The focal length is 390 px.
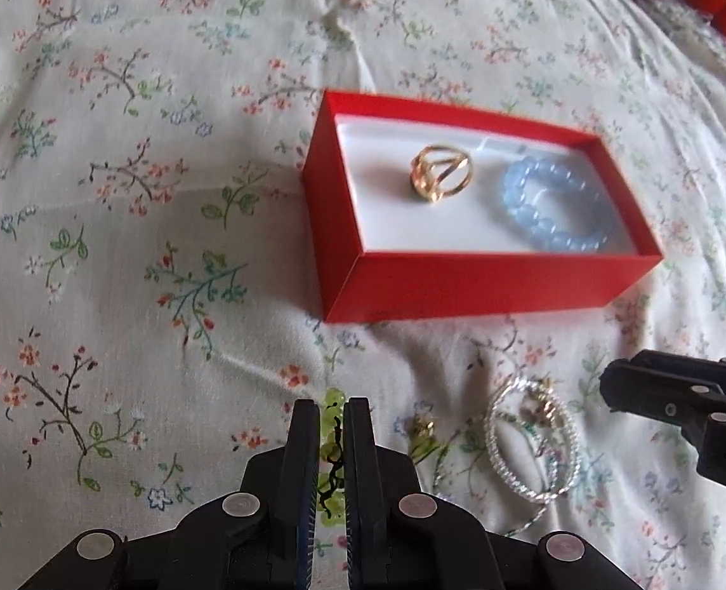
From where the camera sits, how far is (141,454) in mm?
160

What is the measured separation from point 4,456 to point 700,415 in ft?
0.86

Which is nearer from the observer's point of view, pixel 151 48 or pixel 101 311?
pixel 101 311

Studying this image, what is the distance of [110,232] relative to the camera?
0.20 m

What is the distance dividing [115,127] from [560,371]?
0.28 m

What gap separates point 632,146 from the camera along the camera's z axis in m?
0.35

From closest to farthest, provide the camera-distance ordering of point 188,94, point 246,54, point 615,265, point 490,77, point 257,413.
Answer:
point 257,413 < point 615,265 < point 188,94 < point 246,54 < point 490,77

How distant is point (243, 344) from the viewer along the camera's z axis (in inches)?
7.55

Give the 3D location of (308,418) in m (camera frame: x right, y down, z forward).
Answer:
(-0.013, 0.029, 0.107)

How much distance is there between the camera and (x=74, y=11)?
0.873 ft

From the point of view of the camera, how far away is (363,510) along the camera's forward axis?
0.259 ft

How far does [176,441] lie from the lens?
167 millimetres

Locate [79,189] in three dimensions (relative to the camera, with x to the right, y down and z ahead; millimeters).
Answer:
(-146, -54, 204)

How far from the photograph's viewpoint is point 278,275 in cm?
20.9

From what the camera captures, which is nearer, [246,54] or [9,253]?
[9,253]

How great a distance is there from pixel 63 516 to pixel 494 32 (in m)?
0.45

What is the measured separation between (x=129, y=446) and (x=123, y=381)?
0.091ft

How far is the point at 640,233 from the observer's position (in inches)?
9.18

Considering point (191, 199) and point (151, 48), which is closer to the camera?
point (191, 199)

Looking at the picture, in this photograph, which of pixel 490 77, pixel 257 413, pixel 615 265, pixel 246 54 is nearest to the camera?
pixel 257 413

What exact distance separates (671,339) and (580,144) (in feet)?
0.46

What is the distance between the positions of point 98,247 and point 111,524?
125 mm

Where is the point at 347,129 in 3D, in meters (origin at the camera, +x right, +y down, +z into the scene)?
(-0.007, -0.079, 0.213)
